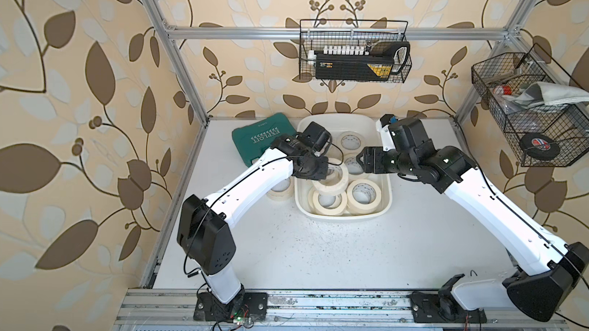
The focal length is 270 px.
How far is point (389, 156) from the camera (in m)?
0.635
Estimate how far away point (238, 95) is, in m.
1.161
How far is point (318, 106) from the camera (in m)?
1.216
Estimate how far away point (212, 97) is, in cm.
117.8
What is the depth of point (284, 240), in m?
0.882
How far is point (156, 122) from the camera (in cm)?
91.6
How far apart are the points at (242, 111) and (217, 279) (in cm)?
83.3
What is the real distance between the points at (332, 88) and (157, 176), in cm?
74.8
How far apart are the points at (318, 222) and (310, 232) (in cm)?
4.3
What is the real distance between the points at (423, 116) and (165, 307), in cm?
122.0
